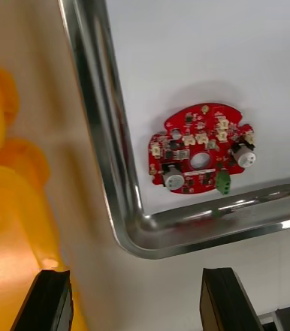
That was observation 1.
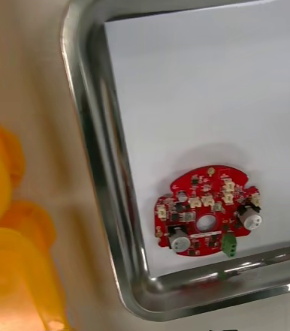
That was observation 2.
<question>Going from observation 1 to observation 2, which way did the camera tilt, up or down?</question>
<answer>Up.</answer>
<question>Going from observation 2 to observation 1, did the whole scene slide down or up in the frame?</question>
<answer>Up.</answer>
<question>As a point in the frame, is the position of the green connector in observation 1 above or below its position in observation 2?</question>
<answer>Above.</answer>
